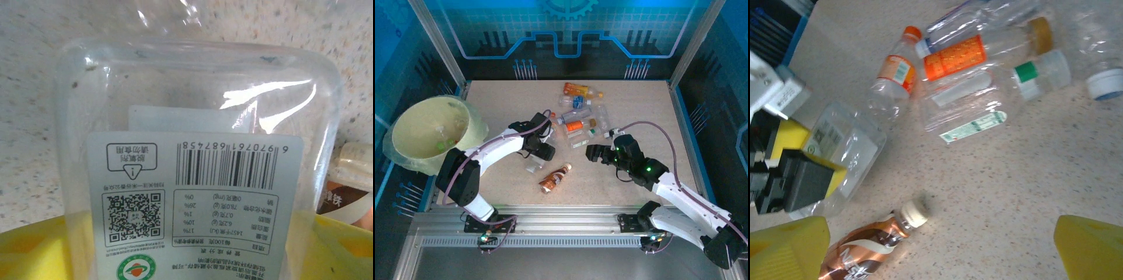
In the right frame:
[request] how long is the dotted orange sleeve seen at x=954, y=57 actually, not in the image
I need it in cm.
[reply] Estimated 7.4 cm.
